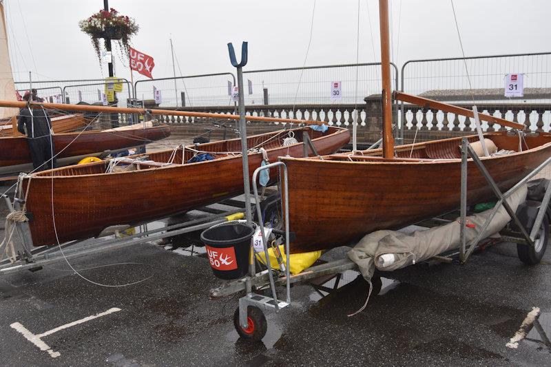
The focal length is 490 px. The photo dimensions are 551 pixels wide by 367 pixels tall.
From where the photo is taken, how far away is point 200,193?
626cm

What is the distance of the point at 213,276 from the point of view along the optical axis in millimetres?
5168

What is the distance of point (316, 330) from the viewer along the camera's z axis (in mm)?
3861

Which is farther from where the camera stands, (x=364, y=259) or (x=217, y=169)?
(x=217, y=169)

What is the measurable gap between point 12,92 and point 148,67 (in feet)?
12.5

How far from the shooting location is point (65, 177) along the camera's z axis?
505 cm

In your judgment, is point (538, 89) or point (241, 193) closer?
point (241, 193)

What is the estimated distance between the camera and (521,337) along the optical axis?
3584 mm

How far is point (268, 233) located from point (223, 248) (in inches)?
24.0

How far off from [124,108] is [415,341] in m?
5.24

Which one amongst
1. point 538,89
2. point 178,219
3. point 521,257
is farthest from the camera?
point 538,89

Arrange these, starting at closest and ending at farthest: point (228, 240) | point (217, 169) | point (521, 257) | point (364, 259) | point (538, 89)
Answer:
point (228, 240) < point (364, 259) < point (521, 257) < point (217, 169) < point (538, 89)

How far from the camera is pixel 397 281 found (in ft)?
15.7

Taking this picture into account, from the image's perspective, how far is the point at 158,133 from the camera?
1224 centimetres

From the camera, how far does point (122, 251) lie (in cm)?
625

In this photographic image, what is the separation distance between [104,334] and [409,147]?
4.51 m

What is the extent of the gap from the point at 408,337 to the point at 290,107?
11.0 m

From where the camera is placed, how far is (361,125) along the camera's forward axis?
12.3 m

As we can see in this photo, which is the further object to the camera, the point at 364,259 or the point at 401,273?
the point at 401,273

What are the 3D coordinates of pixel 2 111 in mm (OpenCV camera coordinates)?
(-7124, -1886, 12766)

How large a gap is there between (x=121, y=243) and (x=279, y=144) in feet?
15.1

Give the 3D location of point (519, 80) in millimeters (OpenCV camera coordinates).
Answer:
(4342, -1825, 8703)

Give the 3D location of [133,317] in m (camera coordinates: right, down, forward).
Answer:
(-1.24, 1.17, 4.26)
